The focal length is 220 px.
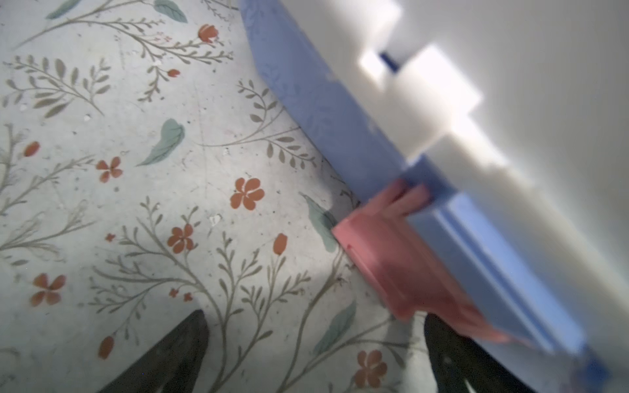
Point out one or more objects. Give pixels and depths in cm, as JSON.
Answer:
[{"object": "pink latch", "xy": [391, 265], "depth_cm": 9.4}]

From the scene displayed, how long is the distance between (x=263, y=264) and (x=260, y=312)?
0.064 feet

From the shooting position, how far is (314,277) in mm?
106

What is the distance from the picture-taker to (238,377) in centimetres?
9.6

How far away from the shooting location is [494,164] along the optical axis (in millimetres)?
44

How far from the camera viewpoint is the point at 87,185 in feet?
0.351

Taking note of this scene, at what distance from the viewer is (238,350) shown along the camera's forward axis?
0.320 feet

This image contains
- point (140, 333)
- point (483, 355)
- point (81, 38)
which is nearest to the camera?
point (483, 355)

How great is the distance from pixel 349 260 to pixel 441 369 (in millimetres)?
51

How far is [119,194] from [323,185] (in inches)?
3.94

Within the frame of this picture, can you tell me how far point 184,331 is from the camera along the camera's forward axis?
0.080 meters

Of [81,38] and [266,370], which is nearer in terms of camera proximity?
[266,370]

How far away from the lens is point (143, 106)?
0.117 m

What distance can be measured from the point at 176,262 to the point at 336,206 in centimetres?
8.0

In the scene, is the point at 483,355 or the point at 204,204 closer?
the point at 483,355

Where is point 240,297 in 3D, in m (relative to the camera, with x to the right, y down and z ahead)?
(-0.034, 0.044, 0.102)

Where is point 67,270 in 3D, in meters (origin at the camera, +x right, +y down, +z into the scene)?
(-0.111, 0.031, 0.099)

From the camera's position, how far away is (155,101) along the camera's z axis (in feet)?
0.387
